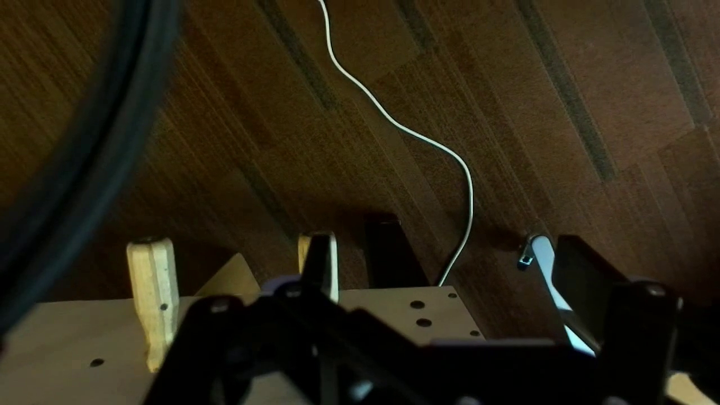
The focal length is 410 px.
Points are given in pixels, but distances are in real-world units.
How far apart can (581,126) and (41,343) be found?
4.452 ft

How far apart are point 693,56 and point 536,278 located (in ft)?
2.644

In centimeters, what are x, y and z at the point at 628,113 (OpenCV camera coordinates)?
(80.1, -27.2, 124.8)

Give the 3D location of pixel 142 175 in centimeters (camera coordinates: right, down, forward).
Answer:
(-63.7, -7.9, 118.9)

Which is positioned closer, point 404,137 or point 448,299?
point 448,299

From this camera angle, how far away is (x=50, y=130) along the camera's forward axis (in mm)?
1140

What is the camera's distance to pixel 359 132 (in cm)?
120.9

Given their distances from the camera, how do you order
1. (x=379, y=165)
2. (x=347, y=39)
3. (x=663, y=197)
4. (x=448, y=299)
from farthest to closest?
(x=663, y=197) → (x=379, y=165) → (x=347, y=39) → (x=448, y=299)

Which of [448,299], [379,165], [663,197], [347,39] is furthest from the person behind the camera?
[663,197]

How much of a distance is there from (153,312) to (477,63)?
3.573 ft

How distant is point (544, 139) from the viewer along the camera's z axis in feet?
4.102

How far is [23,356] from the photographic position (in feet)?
1.646

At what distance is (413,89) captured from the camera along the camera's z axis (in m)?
1.193

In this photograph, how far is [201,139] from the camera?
1.181 metres

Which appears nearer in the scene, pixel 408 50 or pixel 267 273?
pixel 408 50

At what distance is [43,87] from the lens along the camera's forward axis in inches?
43.90

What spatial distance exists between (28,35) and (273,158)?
69.9 cm

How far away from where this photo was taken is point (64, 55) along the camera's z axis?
1.102 metres

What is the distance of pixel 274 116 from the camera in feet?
3.878

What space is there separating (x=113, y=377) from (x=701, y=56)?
161.7 centimetres

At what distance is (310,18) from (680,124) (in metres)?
1.155

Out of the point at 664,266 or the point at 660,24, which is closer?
the point at 660,24

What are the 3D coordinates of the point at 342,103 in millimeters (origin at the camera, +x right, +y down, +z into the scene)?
(-60, -287, 1187)
